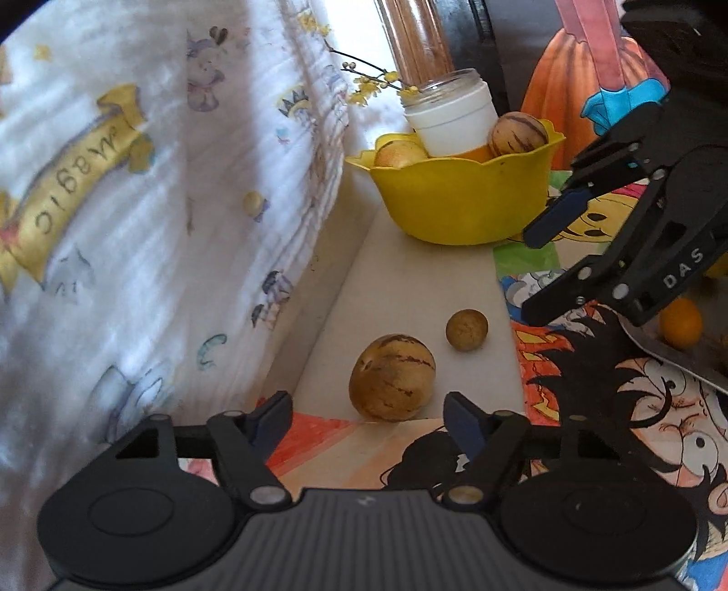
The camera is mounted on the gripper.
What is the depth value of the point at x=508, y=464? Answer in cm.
6.9 centimeters
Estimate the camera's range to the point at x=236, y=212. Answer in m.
0.158 meters
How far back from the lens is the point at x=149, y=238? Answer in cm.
8.5 centimeters
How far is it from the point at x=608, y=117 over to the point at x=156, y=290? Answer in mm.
801 millimeters
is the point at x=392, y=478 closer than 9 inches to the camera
Yes
